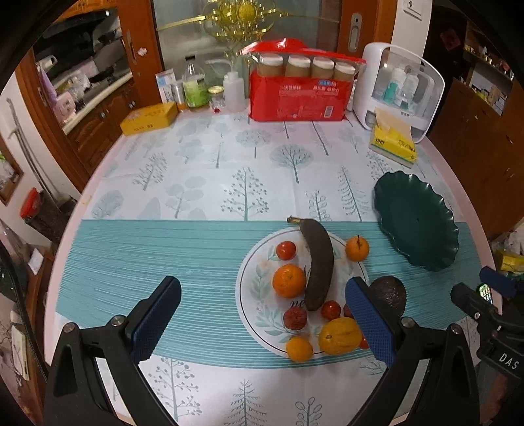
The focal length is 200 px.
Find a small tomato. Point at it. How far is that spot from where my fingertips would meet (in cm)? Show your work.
Where the fingertips would meet: pixel (260, 274), depth: about 13.1 cm
Small tomato: pixel (286, 249), depth: about 28.2 cm
Forward = object depth - fingertip depth = 28.2 - 13.1 = 15.1 cm
Right of the fingertips: about 3.6 cm
Down from the fingertips: about 0.5 cm
Straight-line distance = sqrt(forward^2 + right^2 + down^2) = sqrt(15.1^2 + 3.6^2 + 0.5^2) = 15.5 cm
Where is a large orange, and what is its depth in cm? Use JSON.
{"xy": [288, 280], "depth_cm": 24.4}
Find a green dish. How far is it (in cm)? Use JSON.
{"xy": [416, 223], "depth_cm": 32.0}
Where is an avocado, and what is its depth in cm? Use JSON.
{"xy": [389, 291], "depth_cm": 21.3}
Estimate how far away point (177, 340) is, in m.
0.226
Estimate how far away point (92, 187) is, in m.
0.389
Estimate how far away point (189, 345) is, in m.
0.225
